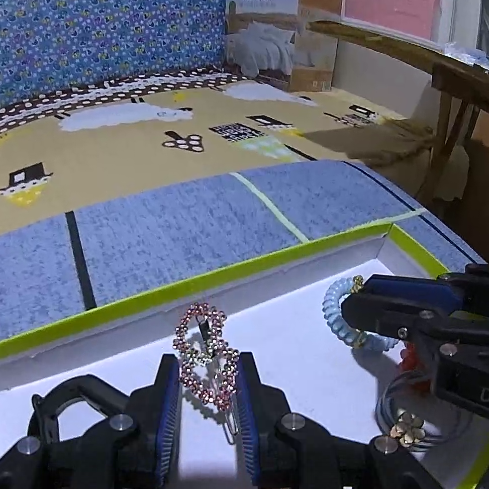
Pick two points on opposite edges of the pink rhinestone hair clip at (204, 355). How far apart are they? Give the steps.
True size ~ 4.2 cm
Edges: (200, 401), (210, 306)
Size in the image = sqrt((210 - 200)**2 + (401 - 306)**2) = 96 px
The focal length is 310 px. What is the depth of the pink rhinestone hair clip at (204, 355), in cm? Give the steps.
Depth = focal length * true size / size in the image = 310 * 4.2 / 96 = 13.6 cm
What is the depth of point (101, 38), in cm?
84.2
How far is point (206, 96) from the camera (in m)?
0.838
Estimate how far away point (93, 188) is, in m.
0.412
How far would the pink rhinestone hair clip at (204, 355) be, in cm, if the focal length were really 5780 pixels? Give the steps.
Depth = focal length * true size / size in the image = 5780 * 4.2 / 96 = 252.9 cm
